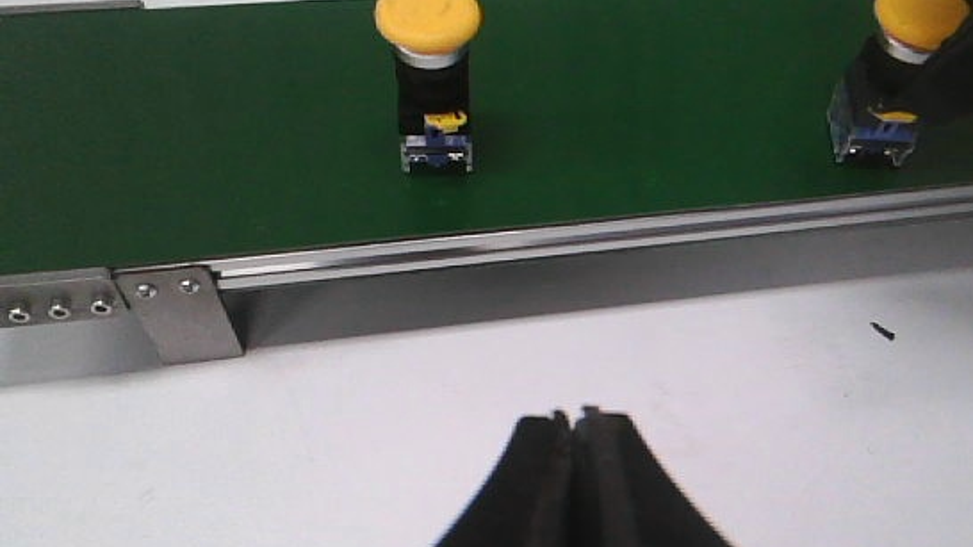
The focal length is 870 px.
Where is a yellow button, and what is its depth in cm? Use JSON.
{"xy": [430, 16], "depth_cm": 30.8}
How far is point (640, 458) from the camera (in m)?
0.102
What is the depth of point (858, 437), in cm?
39.4
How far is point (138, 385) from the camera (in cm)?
37.9
